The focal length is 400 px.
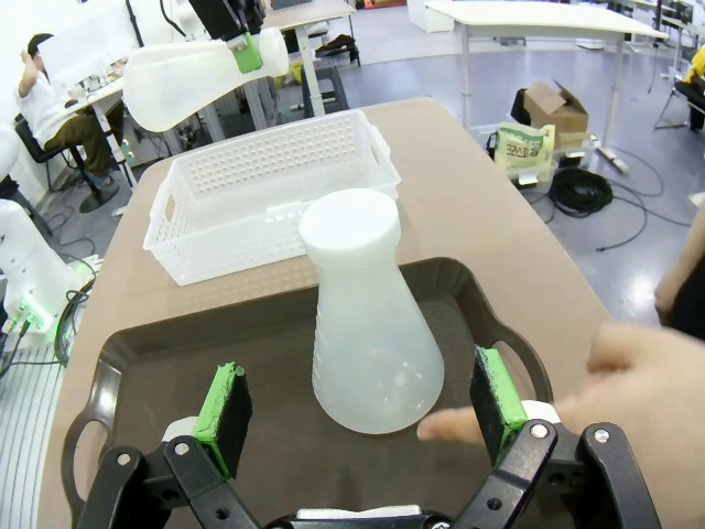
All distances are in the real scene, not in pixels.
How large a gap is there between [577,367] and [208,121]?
2367mm

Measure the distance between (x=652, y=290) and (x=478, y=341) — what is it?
154.2 centimetres

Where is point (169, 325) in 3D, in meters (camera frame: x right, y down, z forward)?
(-0.186, 0.051, 0.373)

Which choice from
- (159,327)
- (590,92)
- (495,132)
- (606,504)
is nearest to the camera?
(606,504)

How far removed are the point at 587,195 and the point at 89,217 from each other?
125.23 inches

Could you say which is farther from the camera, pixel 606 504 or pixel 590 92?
pixel 590 92

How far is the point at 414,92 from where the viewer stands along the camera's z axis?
305.4 cm

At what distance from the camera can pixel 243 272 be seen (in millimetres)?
448

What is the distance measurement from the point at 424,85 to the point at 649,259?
7.858 feet

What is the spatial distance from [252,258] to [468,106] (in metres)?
1.901

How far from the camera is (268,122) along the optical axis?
99.37 inches

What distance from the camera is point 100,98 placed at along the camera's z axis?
186.9 cm

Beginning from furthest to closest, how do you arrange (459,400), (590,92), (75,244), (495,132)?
(590,92)
(75,244)
(495,132)
(459,400)

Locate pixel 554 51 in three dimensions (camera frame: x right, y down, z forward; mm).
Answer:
(2328, -2593, 3711)

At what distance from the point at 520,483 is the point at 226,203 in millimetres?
557

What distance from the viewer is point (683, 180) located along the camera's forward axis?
5.986ft

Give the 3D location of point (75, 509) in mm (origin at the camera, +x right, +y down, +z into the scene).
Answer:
(-240, 202, 241)

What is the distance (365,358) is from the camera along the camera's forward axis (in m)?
0.228

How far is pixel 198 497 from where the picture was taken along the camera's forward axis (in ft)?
0.232

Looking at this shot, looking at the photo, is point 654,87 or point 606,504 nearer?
point 606,504

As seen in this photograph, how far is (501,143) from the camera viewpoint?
1.706 m

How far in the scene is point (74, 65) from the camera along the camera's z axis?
178.1 centimetres

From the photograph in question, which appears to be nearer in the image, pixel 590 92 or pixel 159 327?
pixel 159 327
